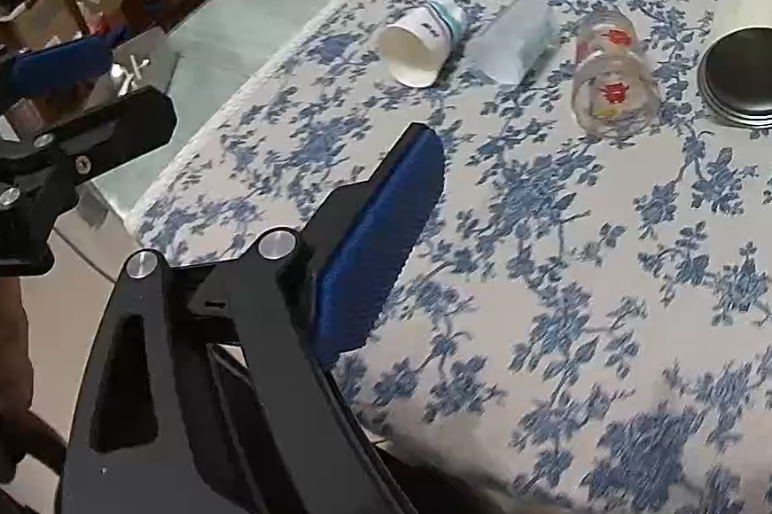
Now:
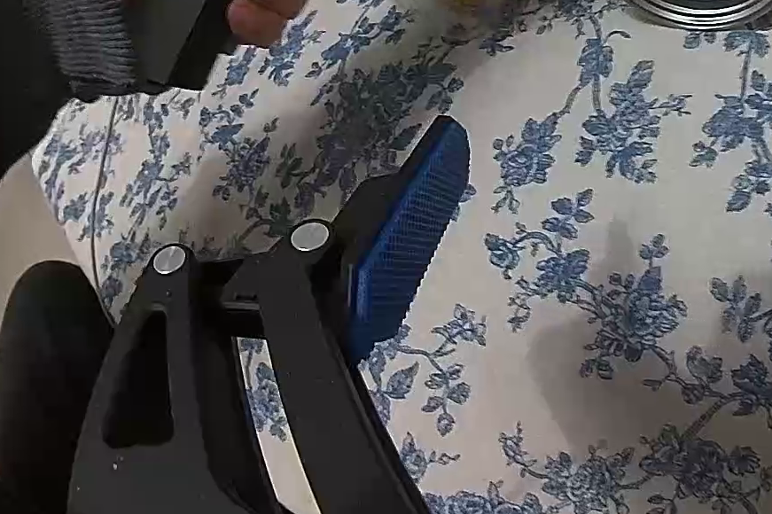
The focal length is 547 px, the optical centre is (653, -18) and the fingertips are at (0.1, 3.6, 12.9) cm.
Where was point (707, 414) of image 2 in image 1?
out of view
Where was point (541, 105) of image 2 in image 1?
[662, 176]
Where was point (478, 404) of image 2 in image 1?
[645, 354]
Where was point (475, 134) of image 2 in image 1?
[619, 196]
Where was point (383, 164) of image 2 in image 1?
[551, 219]
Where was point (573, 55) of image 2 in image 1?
[678, 147]
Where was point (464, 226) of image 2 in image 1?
[621, 250]
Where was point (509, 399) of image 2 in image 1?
[666, 347]
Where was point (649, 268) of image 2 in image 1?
[746, 260]
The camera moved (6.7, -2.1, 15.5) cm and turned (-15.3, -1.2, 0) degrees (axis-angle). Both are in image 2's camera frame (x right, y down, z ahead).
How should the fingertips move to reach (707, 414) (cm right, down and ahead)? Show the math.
Same point in image 1: out of view, so can't triangulate
Depth ≈ 14.4 cm
Right of the camera ≈ 1.9 cm
Down from the camera ≈ 14.9 cm
From the fingertips = (right, down, depth) − fingertips = (1.9, 14.9, 14.4) − (0.1, 3.6, 12.9) = (1.8, 11.3, 1.5) cm
Between the fingers? no
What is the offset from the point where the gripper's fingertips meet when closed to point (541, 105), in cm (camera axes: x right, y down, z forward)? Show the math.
Same point in image 1: (662, 176)
Lens distortion: small
With the camera's turn undone = (662, 176) rotated by (15.3, 1.2, 0) degrees = (673, 22)
Disparity in x = 673 − 541 = 132 px
Pixels from centre = 673 − 653 = 20 px
Depth = (focal length × move right − pixels from centre × move ahead) ÷ disparity = (547 × 6.7 − 20 × 15.5) ÷ 132 = (3664.9 − 310) ÷ 132 = 3354.9 ÷ 132 = 25.4 cm
Right of the camera ≈ -5.3 cm
Down from the camera ≈ 5.9 cm
From the fingertips = (right, down, depth) − fingertips = (-5.3, 5.9, 25.4) − (0.1, 3.6, 12.9) = (-5.4, 2.3, 12.5) cm
Between the fingers? no
